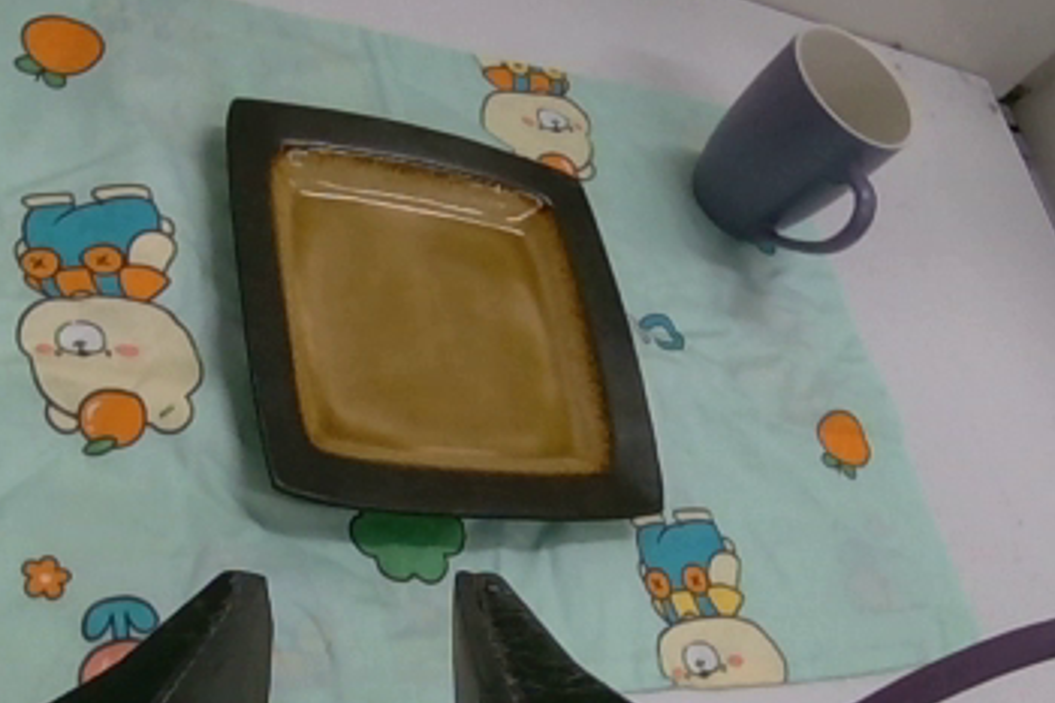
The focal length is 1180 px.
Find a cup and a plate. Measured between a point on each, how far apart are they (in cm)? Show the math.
Cup: at (824, 116), depth ~ 59.2 cm
Plate: at (435, 318), depth ~ 53.9 cm
Gap across the image ~ 22.6 cm
Depth gap = 59.2 - 53.9 = 5.3 cm
Distance = sqrt(gap across the image**2 + depth gap**2) = sqrt(22.6**2 + 5.3**2) = 23.2 cm
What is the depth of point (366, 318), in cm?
52.0
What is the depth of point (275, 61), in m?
0.570
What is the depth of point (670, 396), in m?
0.594
